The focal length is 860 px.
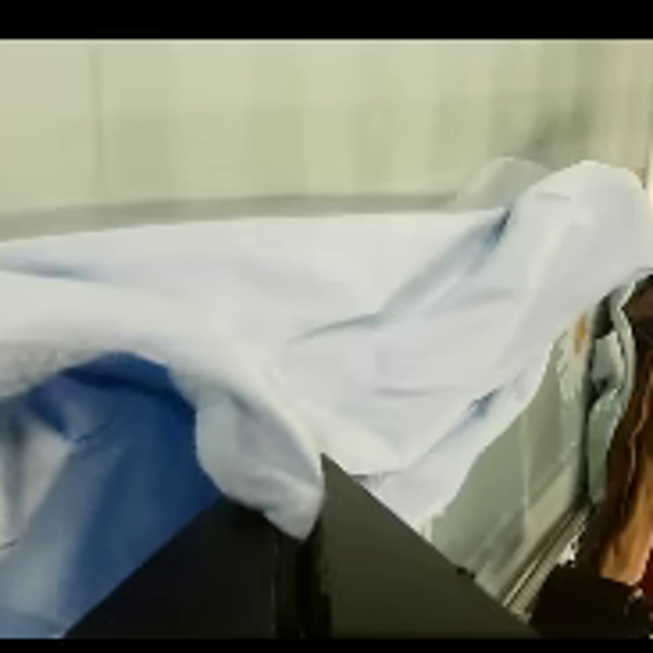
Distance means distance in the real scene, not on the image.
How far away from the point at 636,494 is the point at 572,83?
44.9 cm

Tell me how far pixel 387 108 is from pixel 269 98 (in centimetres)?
9.2

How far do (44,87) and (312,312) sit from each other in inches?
6.38

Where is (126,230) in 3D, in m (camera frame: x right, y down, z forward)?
(-0.065, -0.031, 0.277)

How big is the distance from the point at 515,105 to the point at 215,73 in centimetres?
28.3

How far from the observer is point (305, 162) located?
0.356 m

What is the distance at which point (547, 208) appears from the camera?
0.528 metres

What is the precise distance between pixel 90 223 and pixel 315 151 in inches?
4.95

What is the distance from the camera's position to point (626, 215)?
1.914 feet

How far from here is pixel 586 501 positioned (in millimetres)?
852

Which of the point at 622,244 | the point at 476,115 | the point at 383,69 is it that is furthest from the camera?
the point at 622,244

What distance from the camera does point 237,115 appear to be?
31.6 centimetres

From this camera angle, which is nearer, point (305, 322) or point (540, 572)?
point (305, 322)

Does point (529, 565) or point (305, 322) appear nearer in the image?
point (305, 322)

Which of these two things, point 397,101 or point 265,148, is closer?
point 265,148

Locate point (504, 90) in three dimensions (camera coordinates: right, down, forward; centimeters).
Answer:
(10.6, -14.1, 51.8)

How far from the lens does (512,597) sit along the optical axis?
0.690 m

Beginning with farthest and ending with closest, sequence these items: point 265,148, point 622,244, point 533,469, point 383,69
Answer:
point 533,469, point 622,244, point 383,69, point 265,148

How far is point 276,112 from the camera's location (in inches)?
13.20

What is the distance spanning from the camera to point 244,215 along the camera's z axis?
1.075ft

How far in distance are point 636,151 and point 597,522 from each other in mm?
368

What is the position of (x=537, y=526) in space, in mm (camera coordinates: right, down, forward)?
(178, 169, 721)

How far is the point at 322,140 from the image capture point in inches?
14.35
